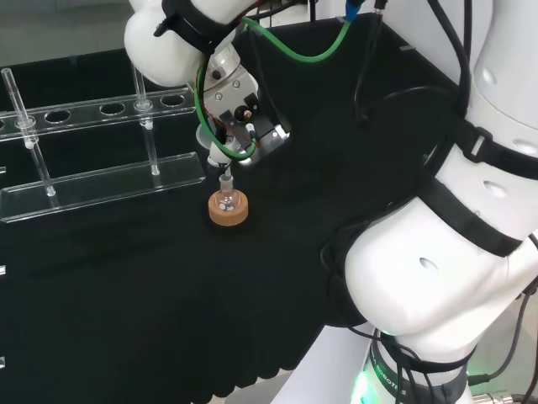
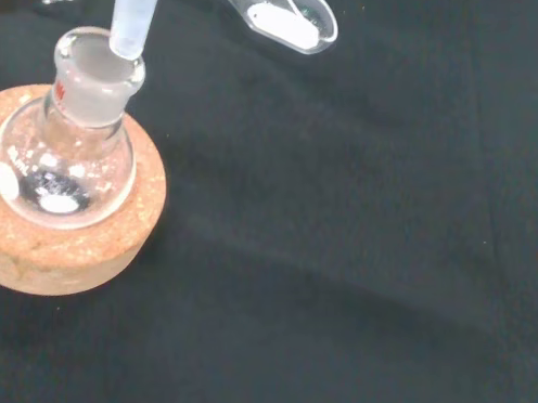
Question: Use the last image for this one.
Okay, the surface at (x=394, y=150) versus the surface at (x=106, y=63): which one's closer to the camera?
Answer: the surface at (x=106, y=63)

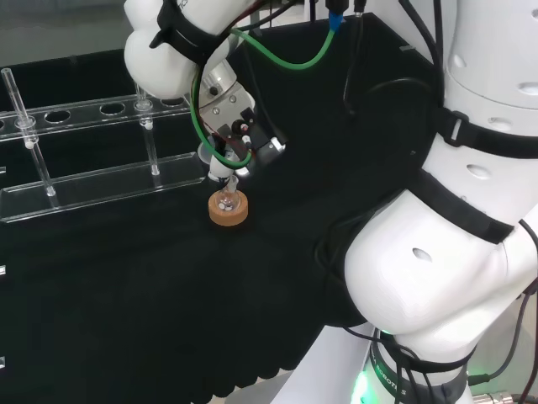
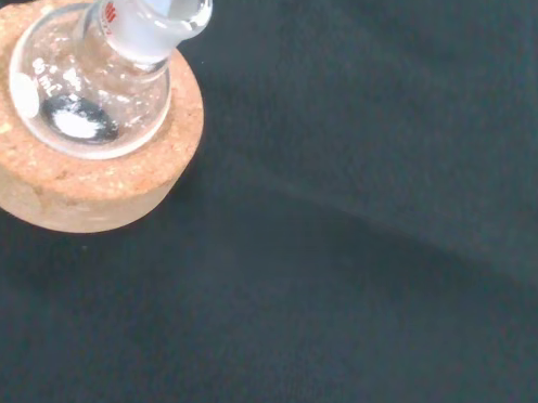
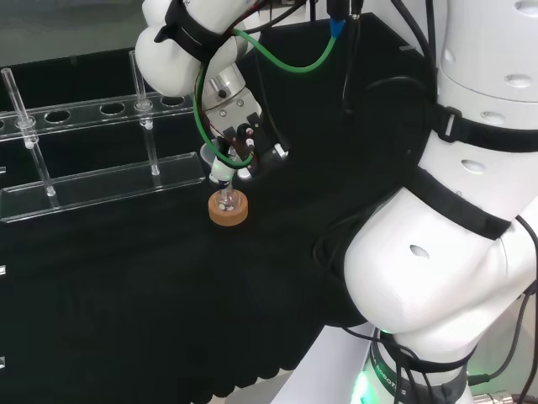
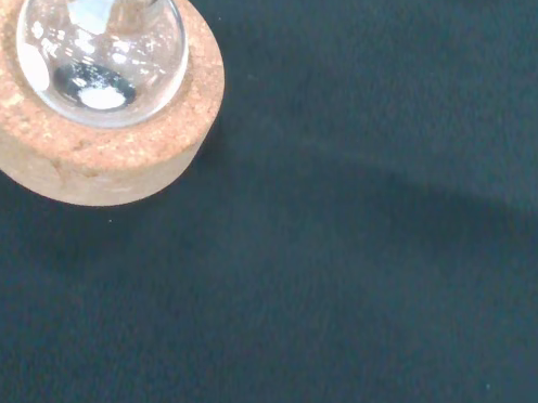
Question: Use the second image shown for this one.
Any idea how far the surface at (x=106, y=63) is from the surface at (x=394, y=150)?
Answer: 8.4 inches

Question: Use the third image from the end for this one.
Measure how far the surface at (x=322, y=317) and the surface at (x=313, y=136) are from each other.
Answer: 3.2 inches

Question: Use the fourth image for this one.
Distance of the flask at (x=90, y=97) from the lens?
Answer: 7.9 inches

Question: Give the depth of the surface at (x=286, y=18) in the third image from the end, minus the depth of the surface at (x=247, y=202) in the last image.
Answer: 3.0 inches

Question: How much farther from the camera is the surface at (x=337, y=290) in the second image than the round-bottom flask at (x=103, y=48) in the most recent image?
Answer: 5.0 inches

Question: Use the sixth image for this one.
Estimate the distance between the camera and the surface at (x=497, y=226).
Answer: 10.8 inches

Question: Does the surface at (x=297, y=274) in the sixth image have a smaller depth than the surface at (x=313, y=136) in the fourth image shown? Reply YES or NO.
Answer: YES

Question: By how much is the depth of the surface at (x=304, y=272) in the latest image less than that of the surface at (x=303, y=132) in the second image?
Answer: 4.6 inches

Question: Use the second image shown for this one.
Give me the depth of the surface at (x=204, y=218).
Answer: 11.8 inches

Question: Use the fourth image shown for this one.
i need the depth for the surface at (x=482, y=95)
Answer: 13.9 inches

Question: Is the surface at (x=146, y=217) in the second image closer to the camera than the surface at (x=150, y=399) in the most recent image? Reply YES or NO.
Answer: NO

